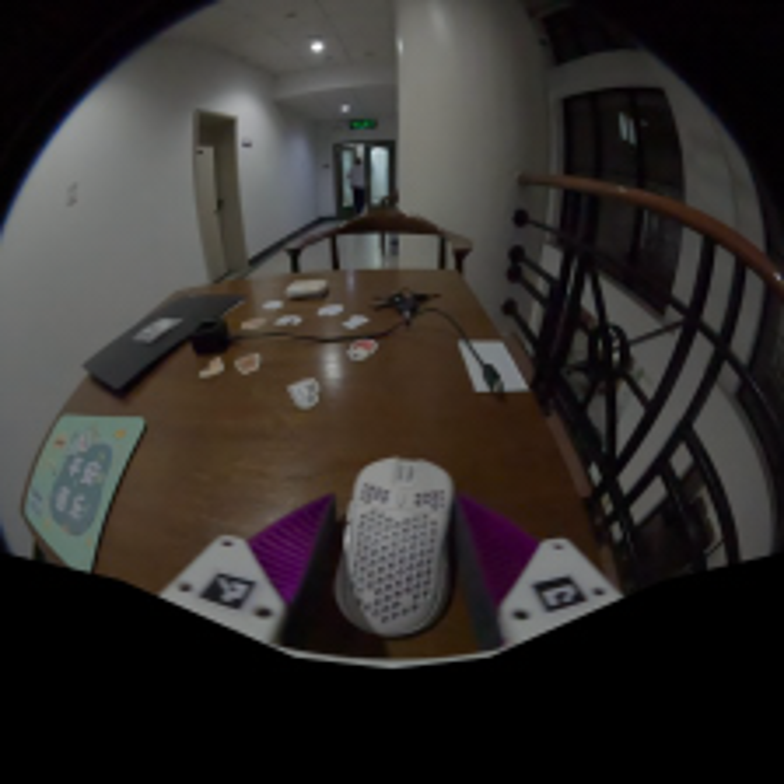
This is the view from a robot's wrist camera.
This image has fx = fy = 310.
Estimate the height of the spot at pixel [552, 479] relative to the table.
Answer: 0 cm
